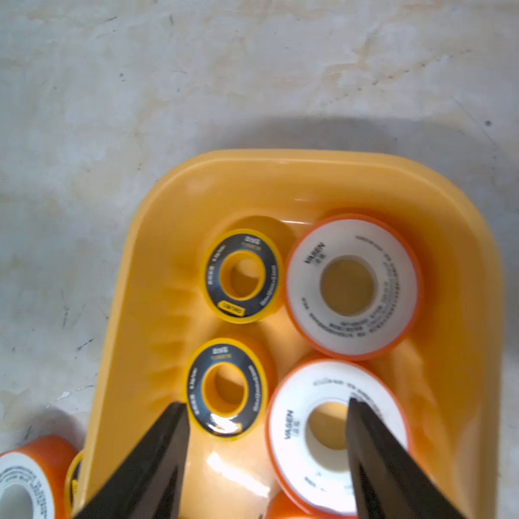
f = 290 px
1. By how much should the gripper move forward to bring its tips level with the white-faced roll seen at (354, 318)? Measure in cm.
5.9cm.
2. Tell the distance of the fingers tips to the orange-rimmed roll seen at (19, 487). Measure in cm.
20.6cm.
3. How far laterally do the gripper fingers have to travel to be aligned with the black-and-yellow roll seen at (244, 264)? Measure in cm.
Left by 0.8cm.
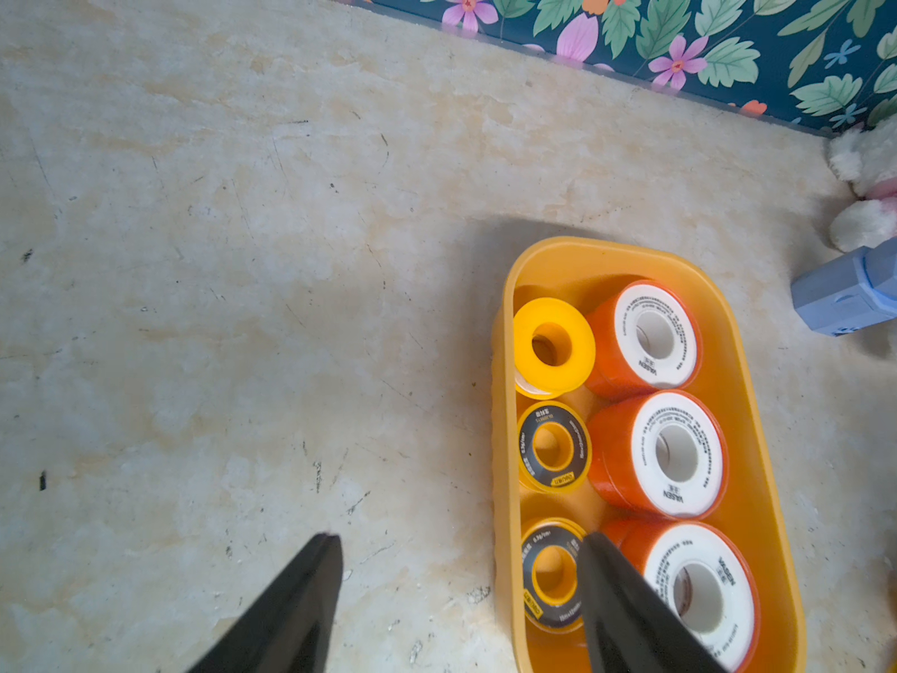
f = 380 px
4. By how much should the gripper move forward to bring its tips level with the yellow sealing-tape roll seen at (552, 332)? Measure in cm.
16.2cm.
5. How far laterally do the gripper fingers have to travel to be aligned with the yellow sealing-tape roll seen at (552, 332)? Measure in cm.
Right by 5.7cm.
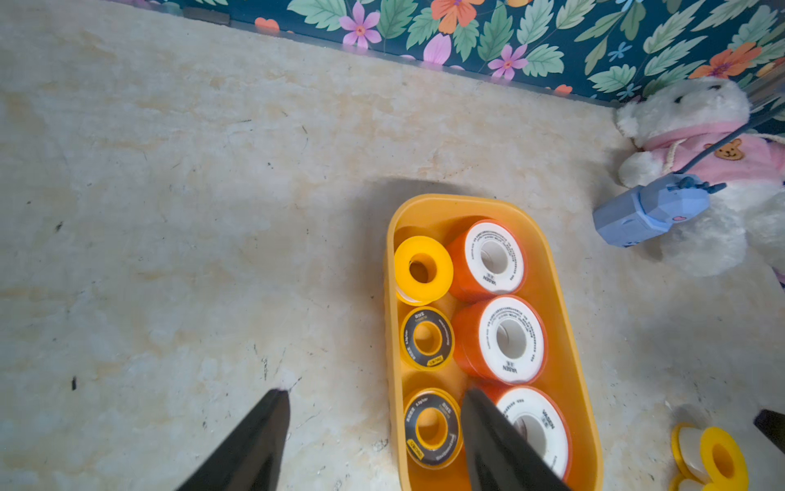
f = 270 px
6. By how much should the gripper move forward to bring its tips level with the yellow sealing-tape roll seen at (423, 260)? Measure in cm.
17.2cm.
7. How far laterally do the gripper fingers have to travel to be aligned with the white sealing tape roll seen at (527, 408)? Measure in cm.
Right by 11.9cm.
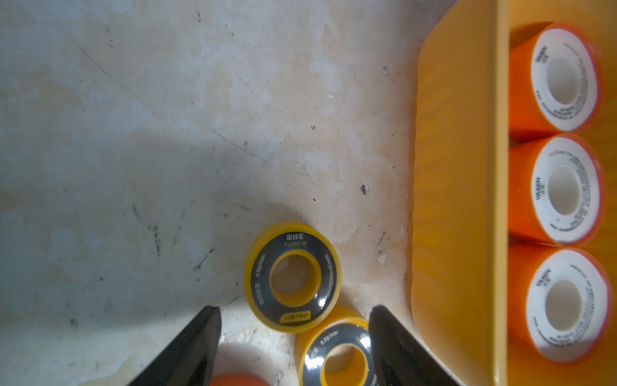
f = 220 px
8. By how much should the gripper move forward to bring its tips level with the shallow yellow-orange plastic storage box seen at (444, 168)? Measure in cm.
4.5cm.
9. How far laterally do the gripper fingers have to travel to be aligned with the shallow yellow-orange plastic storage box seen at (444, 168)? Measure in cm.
Right by 7.7cm.
